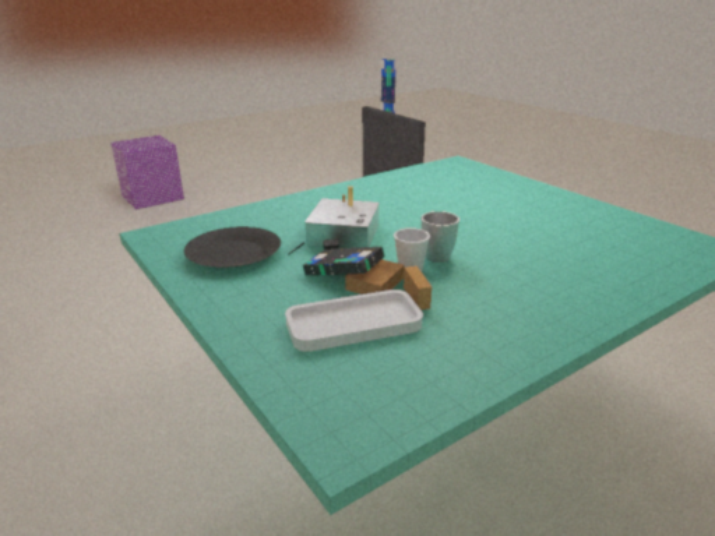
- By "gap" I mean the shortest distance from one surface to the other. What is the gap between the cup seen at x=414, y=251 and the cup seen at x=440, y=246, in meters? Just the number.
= 0.01
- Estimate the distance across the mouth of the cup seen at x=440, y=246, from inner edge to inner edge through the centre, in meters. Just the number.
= 0.07
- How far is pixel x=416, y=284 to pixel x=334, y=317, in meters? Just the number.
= 0.16
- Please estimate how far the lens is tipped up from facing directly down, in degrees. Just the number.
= 63
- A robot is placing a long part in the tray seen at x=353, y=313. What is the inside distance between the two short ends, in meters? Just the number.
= 0.21
